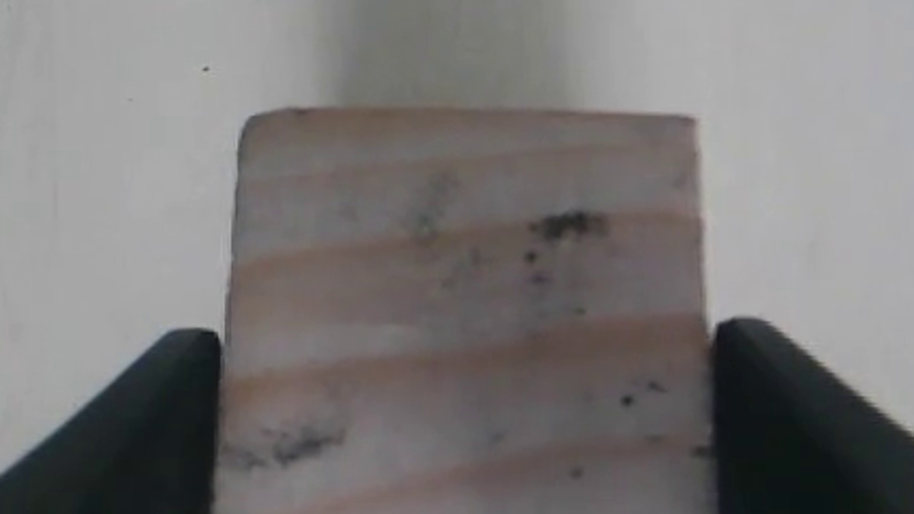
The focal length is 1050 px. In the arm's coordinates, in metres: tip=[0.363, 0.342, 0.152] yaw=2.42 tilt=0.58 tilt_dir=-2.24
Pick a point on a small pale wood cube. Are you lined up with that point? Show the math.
Small pale wood cube: at (465, 416)
Spot straight below the gripper: (468, 406)
Error right in the picture: about -0.001 m
Error up in the picture: about 0.000 m
Picture right, in the arm's axes = (cos(yaw), sin(yaw)) = (cos(2.42), sin(2.42)) = (-0.751, 0.661)
Picture up, in the arm's axes = (-sin(yaw), cos(yaw)) = (-0.661, -0.751)
Move = error right * picture right + error up * picture up = -0.001 * (-0.751, 0.661) + 0.000 * (-0.661, -0.751) = (0.001, -0.001) m
Goal = tip + move = (0.363, 0.342) + (0.001, -0.001) = (0.364, 0.341) m
Distance to move = sqrt(0.001^2 + (-0.001)^2) = 0.001 m
Lined up (within 0.02 m)? 0.001 < 0.02, so yes
